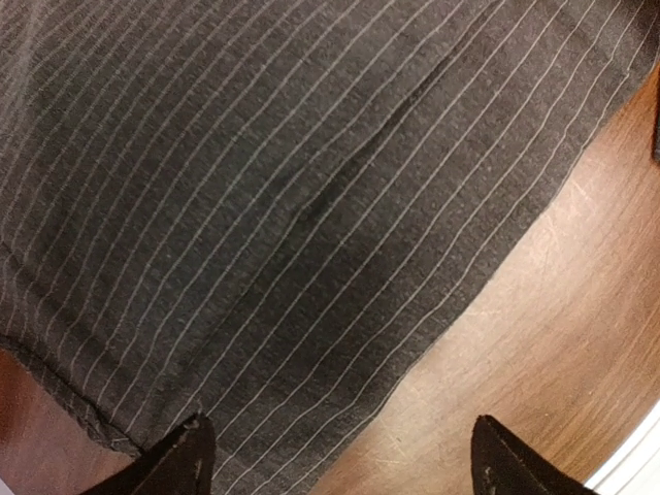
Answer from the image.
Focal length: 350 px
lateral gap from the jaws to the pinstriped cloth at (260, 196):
left 33 mm
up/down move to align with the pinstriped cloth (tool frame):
up 53 mm
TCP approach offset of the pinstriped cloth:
70 mm
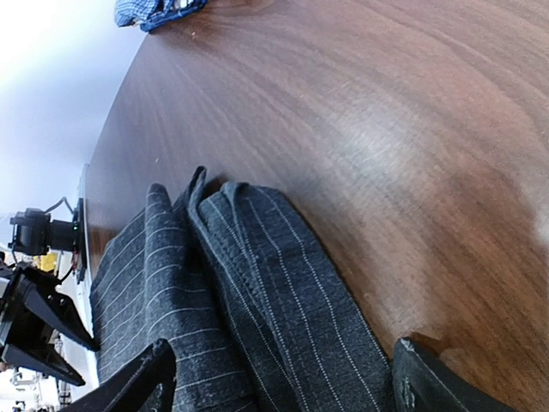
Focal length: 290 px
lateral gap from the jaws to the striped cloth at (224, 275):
left 27 mm
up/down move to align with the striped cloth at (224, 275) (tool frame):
up 4 mm
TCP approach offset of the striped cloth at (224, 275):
45 mm
